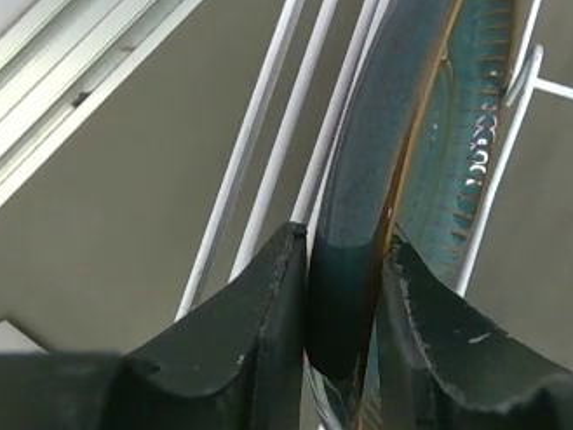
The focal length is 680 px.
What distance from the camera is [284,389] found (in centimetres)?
9.9

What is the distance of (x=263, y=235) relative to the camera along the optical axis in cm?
24.4

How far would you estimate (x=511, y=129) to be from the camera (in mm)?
239

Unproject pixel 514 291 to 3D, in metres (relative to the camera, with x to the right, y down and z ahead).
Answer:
(0.081, 0.027, 0.240)

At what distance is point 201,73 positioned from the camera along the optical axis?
25.0 centimetres

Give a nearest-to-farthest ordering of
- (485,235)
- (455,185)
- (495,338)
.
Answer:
(495,338) → (455,185) → (485,235)

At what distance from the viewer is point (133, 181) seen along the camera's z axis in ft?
0.819

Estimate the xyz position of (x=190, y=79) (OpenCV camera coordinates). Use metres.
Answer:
(-0.035, -0.050, 0.250)

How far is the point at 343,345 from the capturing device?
126 millimetres

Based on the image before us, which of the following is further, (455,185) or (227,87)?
(227,87)

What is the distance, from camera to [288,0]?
0.245 metres

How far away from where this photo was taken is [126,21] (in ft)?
0.901

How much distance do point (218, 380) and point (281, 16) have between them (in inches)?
7.64

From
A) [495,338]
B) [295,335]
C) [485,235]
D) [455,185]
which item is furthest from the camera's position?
[485,235]

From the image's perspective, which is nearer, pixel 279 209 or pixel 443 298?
pixel 443 298

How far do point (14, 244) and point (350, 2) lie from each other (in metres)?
0.150

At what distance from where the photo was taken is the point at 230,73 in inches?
9.81

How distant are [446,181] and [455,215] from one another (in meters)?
0.013

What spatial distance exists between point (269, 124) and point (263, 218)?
0.034 meters

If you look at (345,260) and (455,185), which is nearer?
(345,260)

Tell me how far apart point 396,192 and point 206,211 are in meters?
0.135

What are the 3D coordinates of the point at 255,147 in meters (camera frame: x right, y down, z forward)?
(-0.011, -0.025, 0.246)

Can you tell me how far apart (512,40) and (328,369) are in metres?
0.127
